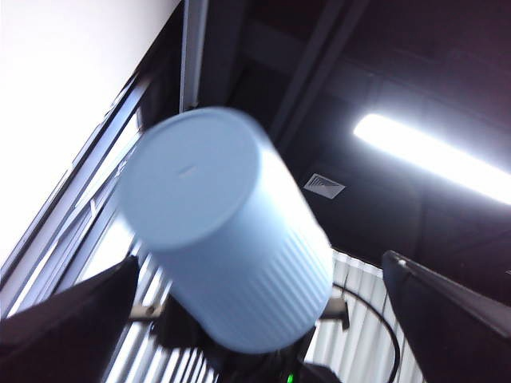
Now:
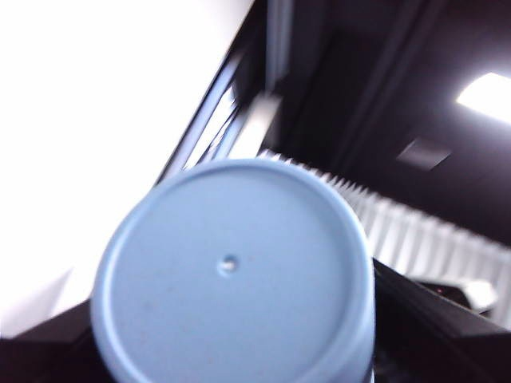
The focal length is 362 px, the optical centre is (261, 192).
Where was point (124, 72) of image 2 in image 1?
[7, 84]
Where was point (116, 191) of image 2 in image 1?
out of view
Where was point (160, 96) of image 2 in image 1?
[52, 114]
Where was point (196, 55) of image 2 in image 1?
[95, 73]
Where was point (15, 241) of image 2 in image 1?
out of view
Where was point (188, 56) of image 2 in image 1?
[86, 73]
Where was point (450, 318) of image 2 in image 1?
on the gripper
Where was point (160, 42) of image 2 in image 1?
[53, 56]
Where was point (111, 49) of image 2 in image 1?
out of view
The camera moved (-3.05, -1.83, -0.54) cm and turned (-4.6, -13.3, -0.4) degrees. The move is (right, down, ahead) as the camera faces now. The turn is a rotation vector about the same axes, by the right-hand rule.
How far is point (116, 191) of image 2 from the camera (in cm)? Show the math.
Match in image 1: out of view, so can't triangulate
Depth ≈ 120.9 cm
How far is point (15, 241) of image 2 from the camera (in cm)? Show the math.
Match in image 1: out of view, so can't triangulate
Depth ≈ 89.9 cm
